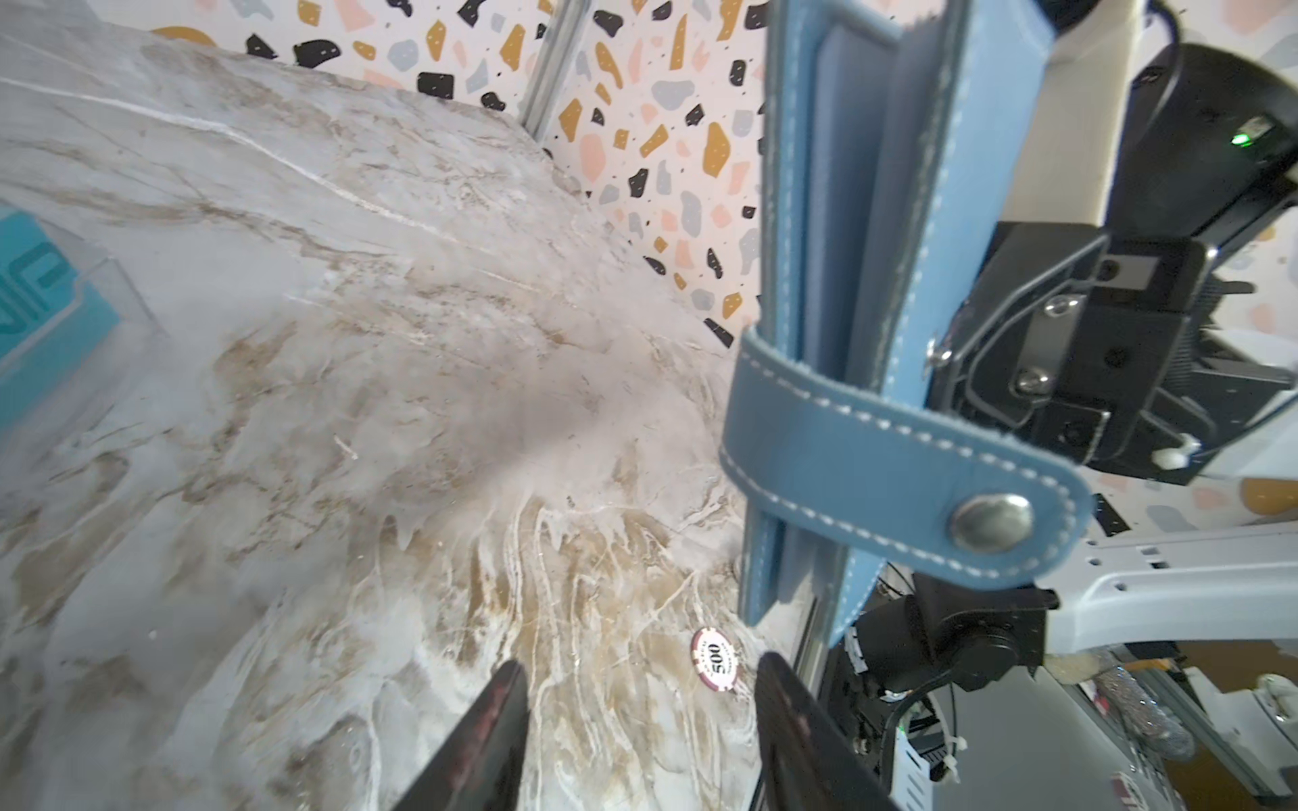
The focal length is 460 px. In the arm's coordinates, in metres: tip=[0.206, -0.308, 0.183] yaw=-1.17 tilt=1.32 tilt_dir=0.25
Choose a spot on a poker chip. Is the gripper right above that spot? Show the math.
Poker chip: pixel (715, 659)
Going straight down, the gripper lands: below the image
Error right in the image ≈ 0.170 m
Error up in the image ≈ 0.095 m
Image right, in the arm's axes = (cos(yaw), sin(yaw)) = (cos(-1.17), sin(-1.17)) = (0.390, -0.921)
Image up, in the arm's axes = (-sin(yaw), cos(yaw)) = (0.921, 0.390)
Move = error right · image right + error up · image up = 0.170 · (0.390, -0.921) + 0.095 · (0.921, 0.390) = (0.154, -0.120) m
Target = tip + move = (0.206, -0.308) + (0.154, -0.120) = (0.360, -0.428) m
Distance to move = √(0.154² + (-0.120)²) = 0.195 m
Lined up (within 0.02 m)? 0.195 ≥ 0.02, so no
